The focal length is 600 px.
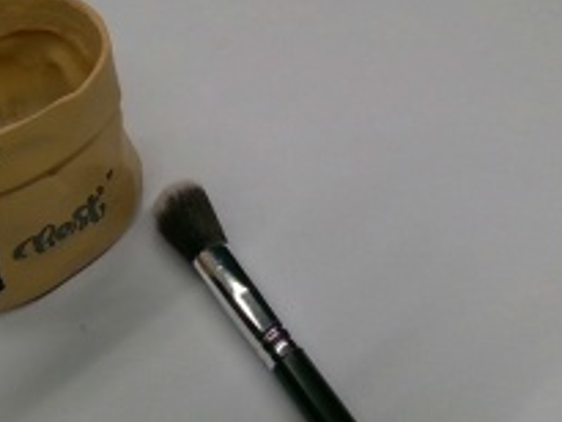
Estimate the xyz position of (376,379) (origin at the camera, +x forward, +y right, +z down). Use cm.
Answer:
(19.0, 2.9, 5.2)

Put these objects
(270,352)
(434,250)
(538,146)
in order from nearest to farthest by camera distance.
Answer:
1. (270,352)
2. (434,250)
3. (538,146)

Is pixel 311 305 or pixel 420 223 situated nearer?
pixel 311 305

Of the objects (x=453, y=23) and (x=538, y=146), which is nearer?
(x=538, y=146)

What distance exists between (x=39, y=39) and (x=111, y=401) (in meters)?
0.121

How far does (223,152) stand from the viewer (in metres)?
0.241

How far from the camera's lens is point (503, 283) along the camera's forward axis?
0.697ft

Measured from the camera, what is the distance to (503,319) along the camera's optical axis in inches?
8.04

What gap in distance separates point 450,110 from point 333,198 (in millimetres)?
73

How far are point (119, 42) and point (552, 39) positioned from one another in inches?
8.29

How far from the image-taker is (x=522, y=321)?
20.4cm

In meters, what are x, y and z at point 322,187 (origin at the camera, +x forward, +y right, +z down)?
(0.233, 0.016, -0.009)

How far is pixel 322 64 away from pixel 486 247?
112 millimetres

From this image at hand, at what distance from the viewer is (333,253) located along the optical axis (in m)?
0.215

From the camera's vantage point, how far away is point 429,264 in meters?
0.215

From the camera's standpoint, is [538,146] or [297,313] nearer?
[297,313]

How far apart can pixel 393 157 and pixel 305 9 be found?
103mm

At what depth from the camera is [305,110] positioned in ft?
0.841

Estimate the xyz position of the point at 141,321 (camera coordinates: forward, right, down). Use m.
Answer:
(0.197, -0.046, 0.036)

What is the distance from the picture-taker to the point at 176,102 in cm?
25.6

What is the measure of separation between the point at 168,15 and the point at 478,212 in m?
0.175

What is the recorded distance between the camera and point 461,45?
0.286 metres

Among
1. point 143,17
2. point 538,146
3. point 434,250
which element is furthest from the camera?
point 143,17
